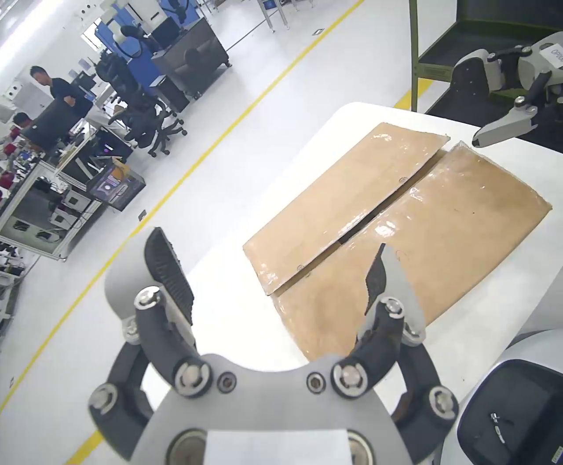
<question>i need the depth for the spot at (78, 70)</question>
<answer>The camera is 3.65 meters from the spot at (78, 70).</answer>
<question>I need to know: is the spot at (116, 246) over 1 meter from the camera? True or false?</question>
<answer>true</answer>
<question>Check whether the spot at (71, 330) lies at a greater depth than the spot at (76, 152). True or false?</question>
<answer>false</answer>
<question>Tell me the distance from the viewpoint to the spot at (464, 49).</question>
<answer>Maybe 0.66 meters.</answer>
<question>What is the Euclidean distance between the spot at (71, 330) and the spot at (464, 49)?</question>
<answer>I get 3.42 meters.</answer>
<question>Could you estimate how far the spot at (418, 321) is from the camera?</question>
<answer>It's roughly 0.08 meters from the lens.</answer>
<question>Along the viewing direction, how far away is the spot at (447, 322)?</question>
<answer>Maybe 0.31 meters.</answer>
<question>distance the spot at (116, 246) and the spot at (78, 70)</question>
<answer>About 4.13 meters.</answer>
